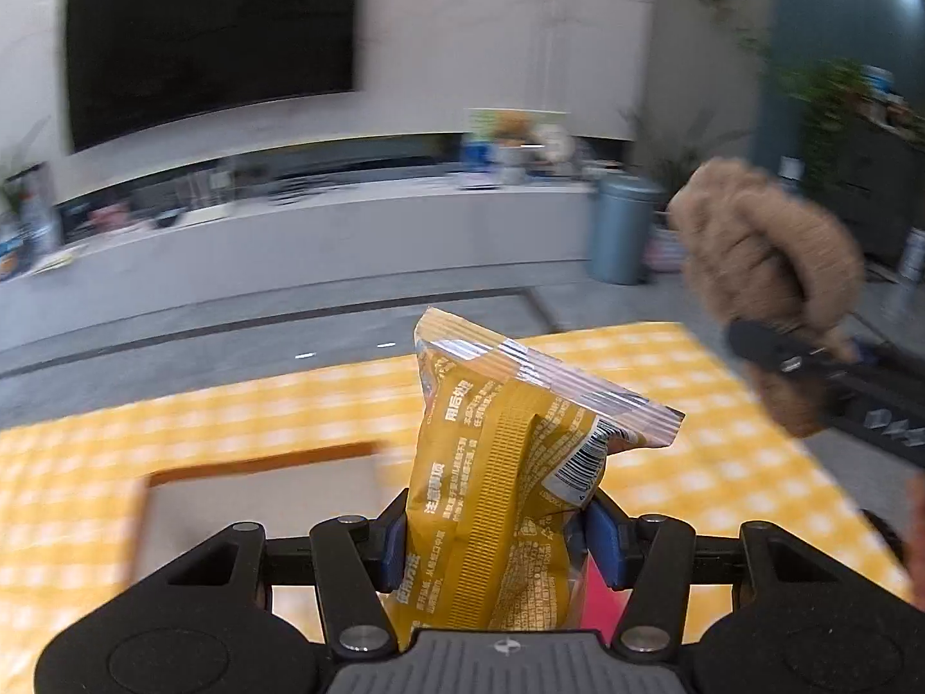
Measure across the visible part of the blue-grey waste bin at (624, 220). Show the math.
Physical span ≈ 21.5 cm
Edge pixels: (593, 222), (649, 236)
Apparent span = √((649 − 593)² + (236 − 222)²) = 58 px
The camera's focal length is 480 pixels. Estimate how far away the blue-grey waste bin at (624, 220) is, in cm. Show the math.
Distance = focal length × physical span ÷ apparent span = 480 × 21.5 ÷ 58 = 177.9 cm
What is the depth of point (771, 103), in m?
1.949
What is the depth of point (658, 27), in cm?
160.8
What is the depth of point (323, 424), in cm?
52.1
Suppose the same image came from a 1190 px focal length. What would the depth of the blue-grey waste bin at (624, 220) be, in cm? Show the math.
Distance = focal length × physical span ÷ apparent span = 1190 × 21.5 ÷ 58 = 441.1 cm
